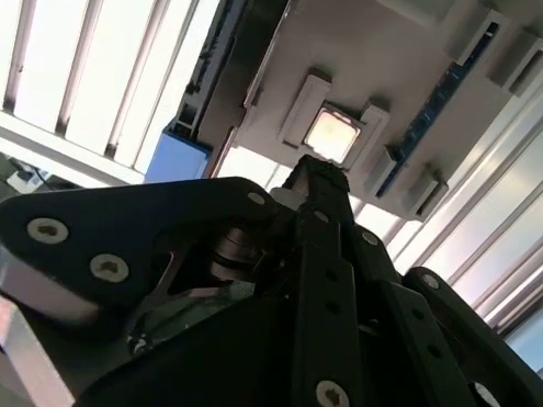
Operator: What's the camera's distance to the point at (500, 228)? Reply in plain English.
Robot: Maybe 36.6 cm.
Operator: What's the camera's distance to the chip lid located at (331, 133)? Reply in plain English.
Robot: Maybe 31.4 cm.
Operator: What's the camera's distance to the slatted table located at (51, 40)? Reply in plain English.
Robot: Maybe 31.1 cm.
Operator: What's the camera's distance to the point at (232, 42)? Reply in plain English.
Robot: Maybe 15.5 cm.
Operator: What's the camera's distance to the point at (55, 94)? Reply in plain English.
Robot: Maybe 33.2 cm.
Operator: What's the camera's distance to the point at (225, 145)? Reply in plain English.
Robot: Maybe 17.5 cm.
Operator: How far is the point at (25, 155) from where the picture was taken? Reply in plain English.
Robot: Depth: 35.8 cm.
